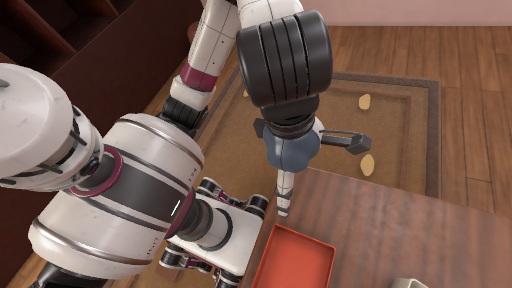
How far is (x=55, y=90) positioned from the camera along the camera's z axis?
0.736 feet

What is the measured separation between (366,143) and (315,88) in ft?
0.380

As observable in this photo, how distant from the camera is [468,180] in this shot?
137.6 centimetres

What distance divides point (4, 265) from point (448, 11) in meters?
4.474

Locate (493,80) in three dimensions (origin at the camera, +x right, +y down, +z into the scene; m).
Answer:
(1.932, -0.517, 1.709)

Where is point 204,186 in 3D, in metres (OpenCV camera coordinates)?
(-0.296, 0.244, 1.205)

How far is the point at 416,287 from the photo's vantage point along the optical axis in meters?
0.539

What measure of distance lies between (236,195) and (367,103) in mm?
1339

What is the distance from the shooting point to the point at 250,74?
16.3 cm

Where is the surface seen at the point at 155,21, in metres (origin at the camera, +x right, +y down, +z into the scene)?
(-1.137, -1.386, 2.377)

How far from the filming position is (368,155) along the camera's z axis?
154.8 centimetres

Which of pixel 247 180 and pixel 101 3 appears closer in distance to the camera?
pixel 247 180

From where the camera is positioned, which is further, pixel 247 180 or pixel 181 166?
pixel 247 180

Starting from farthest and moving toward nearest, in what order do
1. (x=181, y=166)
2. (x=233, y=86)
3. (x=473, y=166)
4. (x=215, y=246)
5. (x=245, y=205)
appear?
(x=233, y=86), (x=473, y=166), (x=245, y=205), (x=215, y=246), (x=181, y=166)

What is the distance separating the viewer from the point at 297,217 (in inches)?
29.36

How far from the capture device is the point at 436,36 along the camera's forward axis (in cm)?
209.2

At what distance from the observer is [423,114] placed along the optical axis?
5.454 feet

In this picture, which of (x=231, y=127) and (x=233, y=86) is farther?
(x=233, y=86)

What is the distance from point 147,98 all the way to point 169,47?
708 mm

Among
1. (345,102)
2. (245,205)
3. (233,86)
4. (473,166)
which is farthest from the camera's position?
(233,86)

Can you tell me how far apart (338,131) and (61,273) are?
52.1 cm

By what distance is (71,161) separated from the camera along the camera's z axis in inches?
10.70

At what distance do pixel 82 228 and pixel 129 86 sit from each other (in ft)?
7.602
